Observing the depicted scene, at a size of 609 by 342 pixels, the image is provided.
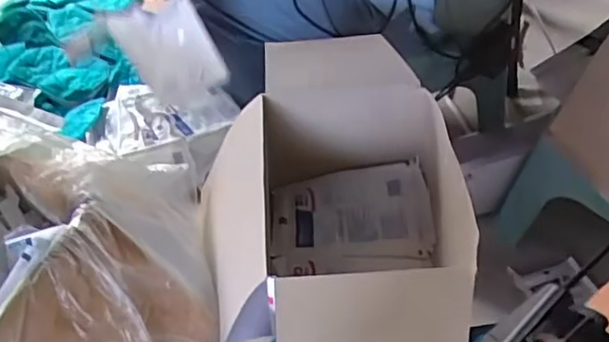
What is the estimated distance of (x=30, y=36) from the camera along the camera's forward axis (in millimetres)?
1353

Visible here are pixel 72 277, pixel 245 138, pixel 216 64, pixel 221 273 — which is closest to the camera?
pixel 72 277

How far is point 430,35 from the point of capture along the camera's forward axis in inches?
43.18

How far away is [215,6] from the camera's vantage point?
3.593ft

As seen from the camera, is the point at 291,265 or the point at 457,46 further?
the point at 457,46

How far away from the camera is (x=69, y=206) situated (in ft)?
2.03

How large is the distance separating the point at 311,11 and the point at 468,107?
558mm

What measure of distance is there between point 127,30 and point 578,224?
2.800 ft

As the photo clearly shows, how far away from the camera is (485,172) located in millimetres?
1115

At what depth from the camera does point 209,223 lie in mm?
796

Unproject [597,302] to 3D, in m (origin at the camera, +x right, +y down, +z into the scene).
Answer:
(0.183, 0.082, 0.376)

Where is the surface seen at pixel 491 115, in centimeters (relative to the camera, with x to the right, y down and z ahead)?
(49.4, -14.7, 158.9)

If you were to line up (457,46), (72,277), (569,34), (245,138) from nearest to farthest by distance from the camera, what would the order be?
(72,277) → (245,138) → (457,46) → (569,34)

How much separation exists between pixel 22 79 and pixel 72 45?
0.427 feet

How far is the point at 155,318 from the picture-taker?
59.2 cm

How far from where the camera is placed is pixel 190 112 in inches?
47.03

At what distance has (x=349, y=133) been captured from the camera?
79.8 cm

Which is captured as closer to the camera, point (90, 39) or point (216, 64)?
point (216, 64)

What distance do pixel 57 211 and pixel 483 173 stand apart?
0.77 metres

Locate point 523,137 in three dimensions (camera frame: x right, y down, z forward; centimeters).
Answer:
(50.3, -7.6, 138.1)

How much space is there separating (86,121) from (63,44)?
25.1 cm

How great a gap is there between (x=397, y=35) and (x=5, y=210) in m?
0.69

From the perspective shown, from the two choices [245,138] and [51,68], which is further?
[51,68]
